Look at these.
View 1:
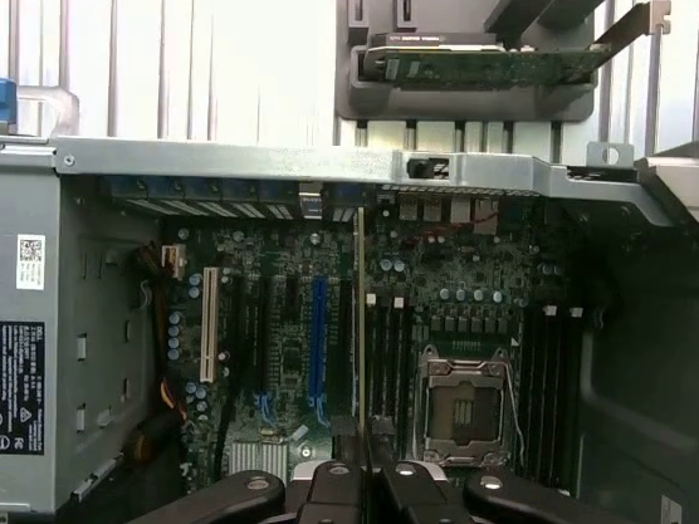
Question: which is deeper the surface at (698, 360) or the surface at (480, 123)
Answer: Farther: the surface at (480, 123)

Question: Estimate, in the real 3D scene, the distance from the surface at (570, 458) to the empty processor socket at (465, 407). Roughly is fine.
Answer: Looks like 9 cm.

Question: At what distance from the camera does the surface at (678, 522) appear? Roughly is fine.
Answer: It's 28 cm away.

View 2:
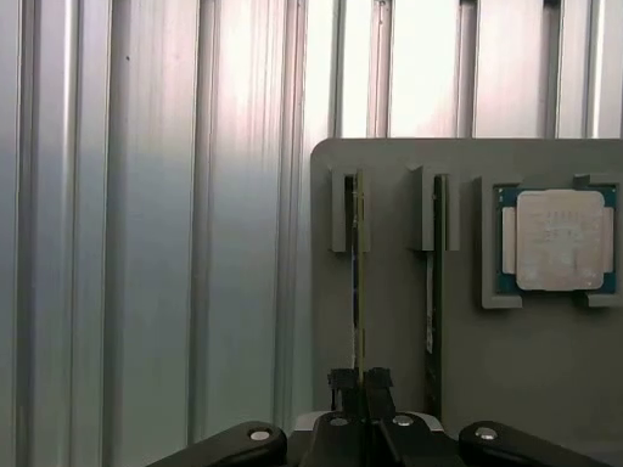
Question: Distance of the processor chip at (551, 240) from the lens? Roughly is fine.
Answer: 20 cm, roughly.

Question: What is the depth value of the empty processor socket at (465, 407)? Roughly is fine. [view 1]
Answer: The depth is 38 cm.

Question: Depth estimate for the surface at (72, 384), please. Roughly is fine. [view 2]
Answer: About 23 cm.

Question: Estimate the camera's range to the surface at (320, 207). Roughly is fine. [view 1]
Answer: About 30 cm.

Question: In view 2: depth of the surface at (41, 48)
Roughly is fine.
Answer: Depth: 23 cm.

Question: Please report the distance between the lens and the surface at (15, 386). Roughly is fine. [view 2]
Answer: About 23 cm from the camera.

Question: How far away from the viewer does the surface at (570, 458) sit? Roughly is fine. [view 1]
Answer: 39 cm from the camera.

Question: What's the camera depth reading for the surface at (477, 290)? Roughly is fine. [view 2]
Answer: The camera is 21 cm from the surface at (477, 290).

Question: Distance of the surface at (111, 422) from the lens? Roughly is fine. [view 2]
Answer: 23 cm, roughly.

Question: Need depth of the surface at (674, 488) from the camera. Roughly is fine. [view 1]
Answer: The surface at (674, 488) sits about 28 cm away.

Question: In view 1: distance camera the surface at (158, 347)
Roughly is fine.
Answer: Somewhere near 36 cm.

